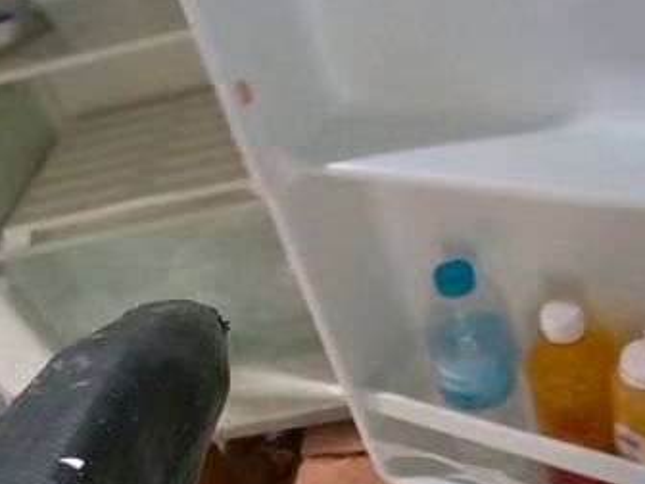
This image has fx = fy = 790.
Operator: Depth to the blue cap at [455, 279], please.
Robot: 0.548m
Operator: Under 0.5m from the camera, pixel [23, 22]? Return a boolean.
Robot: false
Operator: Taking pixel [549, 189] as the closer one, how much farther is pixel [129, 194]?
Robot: 0.418m
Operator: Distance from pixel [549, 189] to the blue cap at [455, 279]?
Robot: 0.155m
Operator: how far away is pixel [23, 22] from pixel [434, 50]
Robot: 0.474m
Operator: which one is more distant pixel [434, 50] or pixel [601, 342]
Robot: pixel [601, 342]
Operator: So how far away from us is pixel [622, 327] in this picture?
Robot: 0.499m
